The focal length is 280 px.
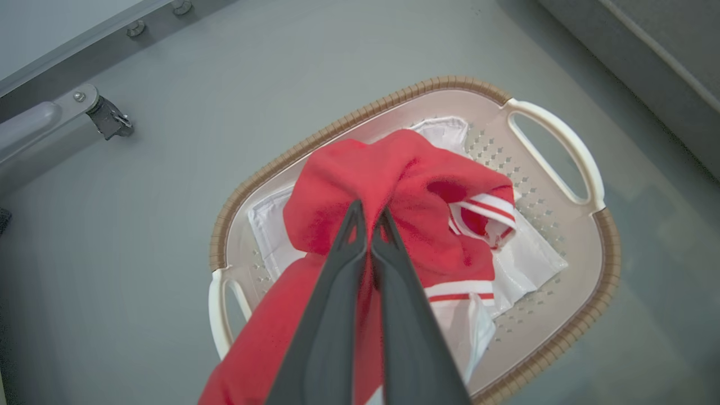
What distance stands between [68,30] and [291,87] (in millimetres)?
340

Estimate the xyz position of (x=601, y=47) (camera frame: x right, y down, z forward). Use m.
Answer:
(0.332, -0.201, 0.365)

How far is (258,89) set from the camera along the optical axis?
1.440 feet

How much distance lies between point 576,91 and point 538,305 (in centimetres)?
35.1

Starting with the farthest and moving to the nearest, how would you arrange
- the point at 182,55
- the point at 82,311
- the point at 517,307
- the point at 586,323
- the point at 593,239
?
1. the point at 182,55
2. the point at 82,311
3. the point at 517,307
4. the point at 593,239
5. the point at 586,323

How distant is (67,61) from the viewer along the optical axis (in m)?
0.474

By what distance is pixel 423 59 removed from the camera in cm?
43.7

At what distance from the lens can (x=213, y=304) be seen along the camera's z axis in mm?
195

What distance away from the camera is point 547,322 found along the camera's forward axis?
0.212 m

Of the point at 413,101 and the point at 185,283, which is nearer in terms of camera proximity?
the point at 413,101

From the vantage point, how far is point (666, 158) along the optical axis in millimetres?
372

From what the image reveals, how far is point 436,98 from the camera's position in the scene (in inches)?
10.37

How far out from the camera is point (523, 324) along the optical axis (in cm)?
22.8

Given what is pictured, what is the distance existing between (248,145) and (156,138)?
15.7 cm

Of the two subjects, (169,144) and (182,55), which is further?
(182,55)

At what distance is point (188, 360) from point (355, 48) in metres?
0.511

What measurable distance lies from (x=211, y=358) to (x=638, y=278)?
0.547m

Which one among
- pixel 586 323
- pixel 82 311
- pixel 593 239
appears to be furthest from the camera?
pixel 82 311

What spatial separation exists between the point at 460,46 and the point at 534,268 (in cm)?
35.8

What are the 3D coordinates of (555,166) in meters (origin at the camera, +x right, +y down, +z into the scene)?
(0.269, -0.037, 0.377)

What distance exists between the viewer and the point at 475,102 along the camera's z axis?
0.258 m

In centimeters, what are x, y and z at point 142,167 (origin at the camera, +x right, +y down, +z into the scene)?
(-33.8, -3.9, 41.3)
